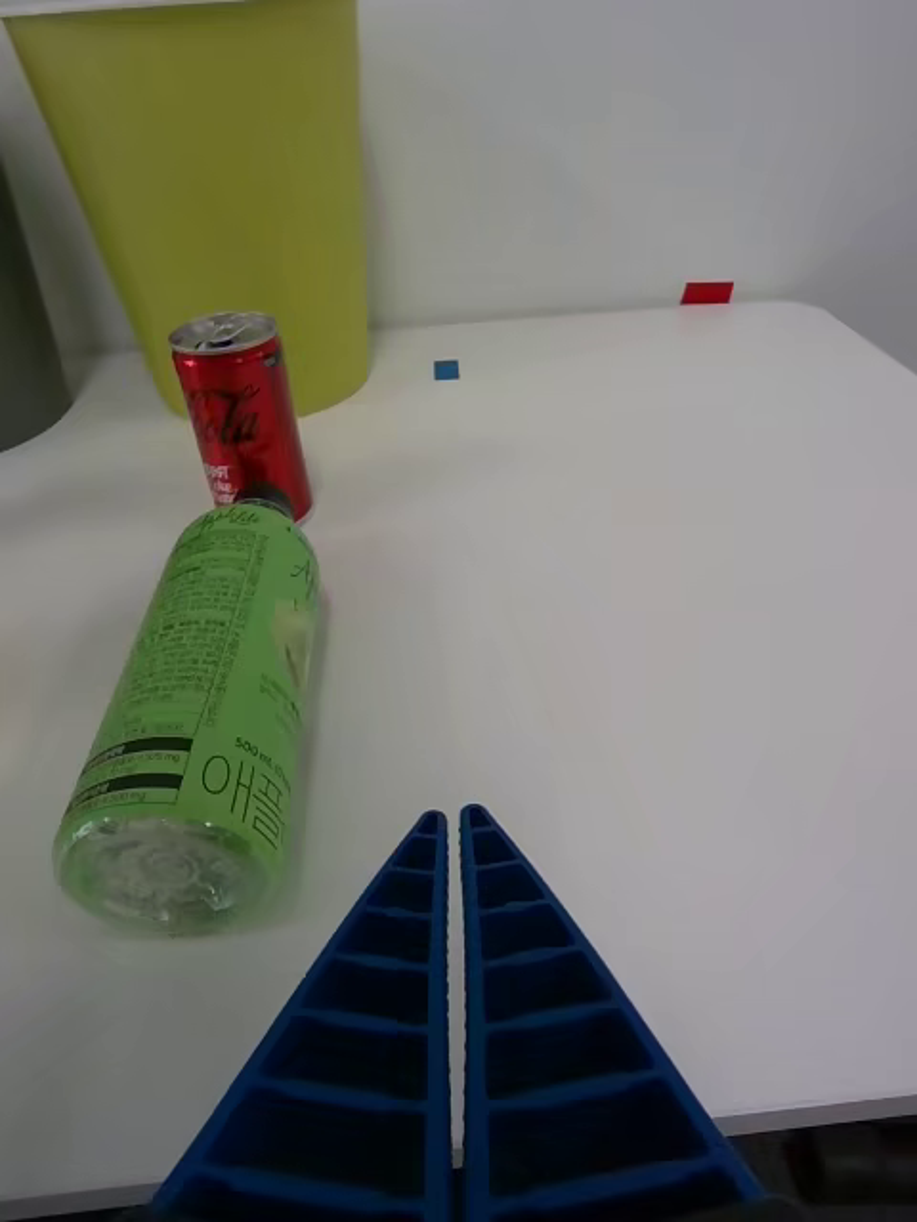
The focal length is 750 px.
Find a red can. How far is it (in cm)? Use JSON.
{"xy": [237, 392], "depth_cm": 35.1}
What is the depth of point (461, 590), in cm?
36.1
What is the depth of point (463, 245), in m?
0.62
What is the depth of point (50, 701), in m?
0.32
